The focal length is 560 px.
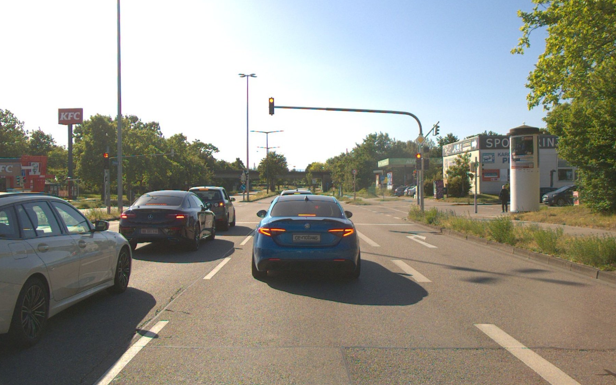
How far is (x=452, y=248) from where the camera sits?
49.7 feet

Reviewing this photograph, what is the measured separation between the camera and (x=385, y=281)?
949 cm

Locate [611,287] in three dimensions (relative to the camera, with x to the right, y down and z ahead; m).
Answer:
(5.06, 1.51, 9.24)

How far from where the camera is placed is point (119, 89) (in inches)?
1179

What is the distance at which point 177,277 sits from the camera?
9719mm

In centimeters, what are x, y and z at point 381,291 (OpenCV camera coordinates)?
(114, 146, 863)

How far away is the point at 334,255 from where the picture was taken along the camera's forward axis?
895 cm

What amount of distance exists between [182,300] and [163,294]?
63 centimetres

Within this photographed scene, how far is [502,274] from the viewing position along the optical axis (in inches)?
413

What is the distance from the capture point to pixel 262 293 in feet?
27.3

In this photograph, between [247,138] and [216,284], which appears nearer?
[216,284]

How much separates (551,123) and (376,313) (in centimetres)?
1807

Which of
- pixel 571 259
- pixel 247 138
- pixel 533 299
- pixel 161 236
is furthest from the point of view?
pixel 247 138

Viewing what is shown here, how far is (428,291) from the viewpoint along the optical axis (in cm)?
861

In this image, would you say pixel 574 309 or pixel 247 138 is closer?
pixel 574 309

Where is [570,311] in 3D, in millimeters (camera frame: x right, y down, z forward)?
(3466, 1494, 7309)

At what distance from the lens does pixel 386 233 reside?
2028 centimetres

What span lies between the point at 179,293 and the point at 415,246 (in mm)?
8826

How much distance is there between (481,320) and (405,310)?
3.35 ft

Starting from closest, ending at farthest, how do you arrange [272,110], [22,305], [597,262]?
1. [22,305]
2. [597,262]
3. [272,110]

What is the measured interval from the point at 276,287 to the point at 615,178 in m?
15.5

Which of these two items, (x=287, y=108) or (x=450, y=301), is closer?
(x=450, y=301)

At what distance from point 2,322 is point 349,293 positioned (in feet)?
15.7
